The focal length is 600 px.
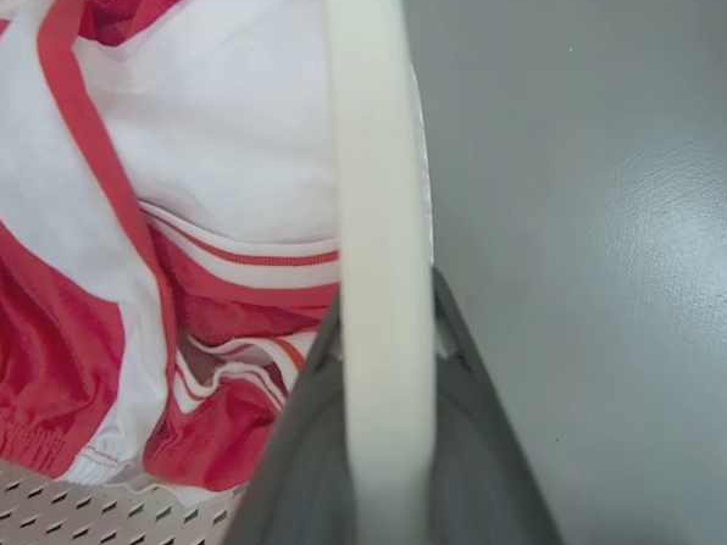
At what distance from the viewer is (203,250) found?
168 mm

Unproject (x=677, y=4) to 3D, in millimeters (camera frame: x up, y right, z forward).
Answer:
(128, 150, 272)

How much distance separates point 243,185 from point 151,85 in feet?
0.132

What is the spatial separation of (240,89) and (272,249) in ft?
0.146

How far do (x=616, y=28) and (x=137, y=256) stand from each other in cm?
24.6

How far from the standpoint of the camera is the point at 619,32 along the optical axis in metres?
0.280

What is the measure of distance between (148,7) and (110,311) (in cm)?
9.2

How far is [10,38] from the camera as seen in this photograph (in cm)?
15.4

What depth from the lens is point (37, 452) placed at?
18.3 cm

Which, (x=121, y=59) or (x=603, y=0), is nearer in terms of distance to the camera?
(x=121, y=59)

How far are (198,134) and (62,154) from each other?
0.035 m

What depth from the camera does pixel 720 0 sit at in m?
0.268

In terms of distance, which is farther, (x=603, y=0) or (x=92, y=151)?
(x=603, y=0)

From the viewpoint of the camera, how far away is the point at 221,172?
0.523ft

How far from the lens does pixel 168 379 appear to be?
0.181 meters

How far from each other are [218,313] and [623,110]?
0.741 ft

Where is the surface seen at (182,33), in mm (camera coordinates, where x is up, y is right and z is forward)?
(67, -50, 163)

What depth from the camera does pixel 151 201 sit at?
0.168 m

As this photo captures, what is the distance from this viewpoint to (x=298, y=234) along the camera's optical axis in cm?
16.4

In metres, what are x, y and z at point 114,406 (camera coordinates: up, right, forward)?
(-0.040, -0.074, 0.181)
